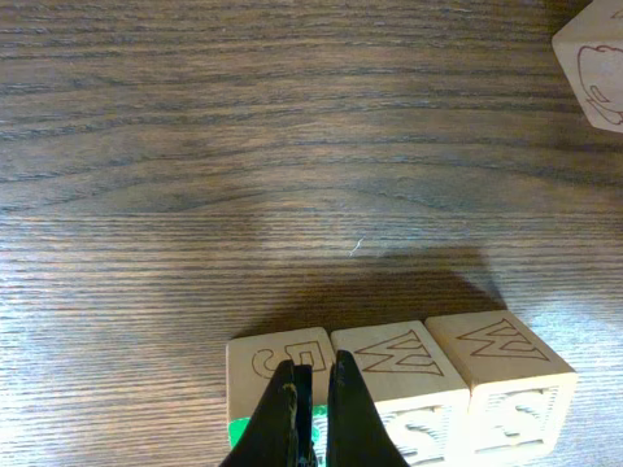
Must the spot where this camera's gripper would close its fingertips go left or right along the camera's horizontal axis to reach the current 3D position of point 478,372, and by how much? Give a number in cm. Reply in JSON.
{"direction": "right", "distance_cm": 4.6}

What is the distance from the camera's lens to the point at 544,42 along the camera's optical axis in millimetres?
109

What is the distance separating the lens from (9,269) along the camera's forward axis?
0.106 metres

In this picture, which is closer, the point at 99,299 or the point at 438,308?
the point at 99,299

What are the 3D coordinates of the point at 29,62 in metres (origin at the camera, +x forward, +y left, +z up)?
(0.090, 0.062, 0.037)

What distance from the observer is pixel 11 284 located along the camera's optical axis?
0.107m

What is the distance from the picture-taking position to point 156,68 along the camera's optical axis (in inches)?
3.74

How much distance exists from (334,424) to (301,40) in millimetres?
82

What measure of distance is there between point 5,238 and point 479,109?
12.6cm

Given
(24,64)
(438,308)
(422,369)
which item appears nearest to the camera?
(24,64)

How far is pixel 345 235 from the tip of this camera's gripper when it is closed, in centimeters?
4.3

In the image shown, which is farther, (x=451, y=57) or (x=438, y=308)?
(x=438, y=308)

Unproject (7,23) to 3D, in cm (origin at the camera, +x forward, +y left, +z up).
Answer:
(8.7, 6.4, 4.4)

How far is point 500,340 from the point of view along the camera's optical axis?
4.83 inches

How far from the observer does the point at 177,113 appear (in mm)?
100

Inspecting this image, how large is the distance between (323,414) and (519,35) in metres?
0.106

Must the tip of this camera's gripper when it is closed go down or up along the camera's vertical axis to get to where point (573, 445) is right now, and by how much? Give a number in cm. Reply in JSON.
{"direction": "down", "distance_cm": 5.4}

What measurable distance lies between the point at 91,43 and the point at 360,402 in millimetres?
92

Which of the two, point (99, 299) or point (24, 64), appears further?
point (99, 299)

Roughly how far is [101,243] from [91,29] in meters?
0.051

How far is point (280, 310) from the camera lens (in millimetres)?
125

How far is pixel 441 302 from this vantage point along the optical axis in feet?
0.441

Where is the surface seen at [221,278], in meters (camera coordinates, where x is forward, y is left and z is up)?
(0.117, 0.025, -0.013)

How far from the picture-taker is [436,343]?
127 millimetres

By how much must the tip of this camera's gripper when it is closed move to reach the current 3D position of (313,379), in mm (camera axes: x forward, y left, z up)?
(12, -3, -3)

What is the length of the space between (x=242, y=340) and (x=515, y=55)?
4.22 inches

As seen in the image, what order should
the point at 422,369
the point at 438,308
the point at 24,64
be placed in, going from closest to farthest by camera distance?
1. the point at 24,64
2. the point at 422,369
3. the point at 438,308
